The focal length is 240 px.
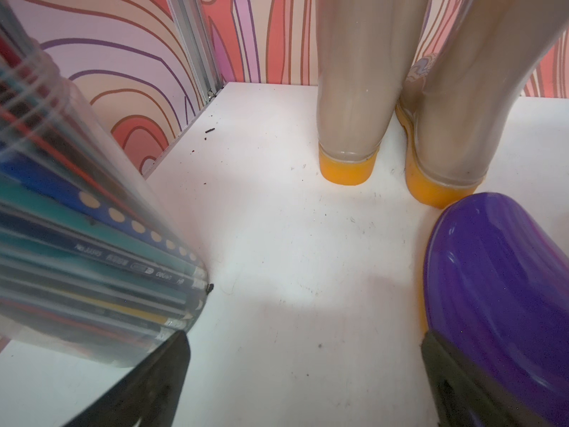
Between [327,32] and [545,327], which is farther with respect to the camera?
[327,32]

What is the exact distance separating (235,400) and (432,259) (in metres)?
0.148

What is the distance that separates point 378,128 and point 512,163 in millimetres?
166

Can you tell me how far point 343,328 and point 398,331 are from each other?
0.036m

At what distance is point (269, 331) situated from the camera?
165mm

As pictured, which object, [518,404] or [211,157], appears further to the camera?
[211,157]

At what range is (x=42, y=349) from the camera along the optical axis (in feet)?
0.593

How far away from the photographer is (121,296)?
0.407ft

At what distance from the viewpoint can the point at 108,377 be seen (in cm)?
16.3

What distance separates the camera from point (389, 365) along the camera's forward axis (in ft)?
0.469

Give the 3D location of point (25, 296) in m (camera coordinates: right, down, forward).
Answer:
(-0.092, 0.028, 0.094)

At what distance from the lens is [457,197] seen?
0.192 meters

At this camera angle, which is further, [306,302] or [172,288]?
[306,302]

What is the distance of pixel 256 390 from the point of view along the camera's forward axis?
5.78 inches

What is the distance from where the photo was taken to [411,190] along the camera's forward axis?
0.723 feet

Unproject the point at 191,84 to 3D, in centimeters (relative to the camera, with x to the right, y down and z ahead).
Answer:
(-15.8, -20.8, 42.5)

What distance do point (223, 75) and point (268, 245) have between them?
37.4 centimetres
